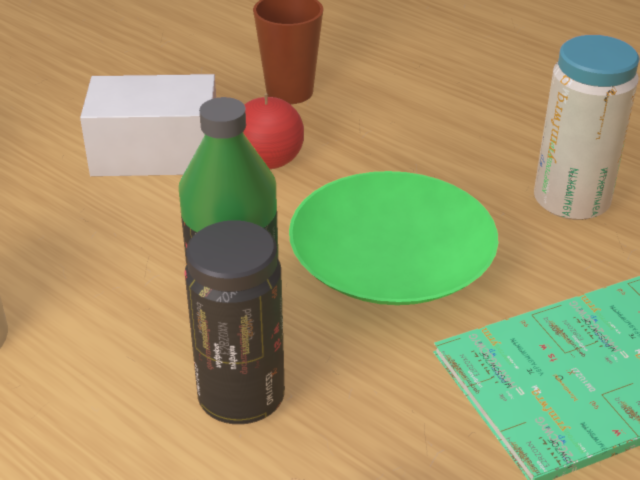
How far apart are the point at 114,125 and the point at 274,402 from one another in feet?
1.09

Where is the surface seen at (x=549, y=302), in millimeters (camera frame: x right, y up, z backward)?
(183, -50, -834)

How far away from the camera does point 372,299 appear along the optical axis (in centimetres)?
78.8

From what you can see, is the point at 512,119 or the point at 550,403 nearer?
the point at 550,403

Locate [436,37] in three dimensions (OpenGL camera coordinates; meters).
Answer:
(0.131, 0.227, -1.176)

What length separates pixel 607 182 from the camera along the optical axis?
2.924 ft

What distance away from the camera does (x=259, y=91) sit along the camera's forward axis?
1085 millimetres

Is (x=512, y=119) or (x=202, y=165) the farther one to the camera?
(x=512, y=119)

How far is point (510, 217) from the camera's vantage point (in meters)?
0.92

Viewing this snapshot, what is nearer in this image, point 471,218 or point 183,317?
point 183,317

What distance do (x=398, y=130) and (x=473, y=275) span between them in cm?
25.0

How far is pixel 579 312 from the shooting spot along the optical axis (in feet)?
2.66

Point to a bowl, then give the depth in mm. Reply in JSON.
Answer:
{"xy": [393, 237], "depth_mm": 891}

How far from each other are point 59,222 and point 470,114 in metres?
0.42

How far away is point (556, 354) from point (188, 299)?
28.1 cm

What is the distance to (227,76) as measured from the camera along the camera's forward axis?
1108 mm

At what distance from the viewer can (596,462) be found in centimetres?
70.9

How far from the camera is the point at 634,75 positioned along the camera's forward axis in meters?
0.84
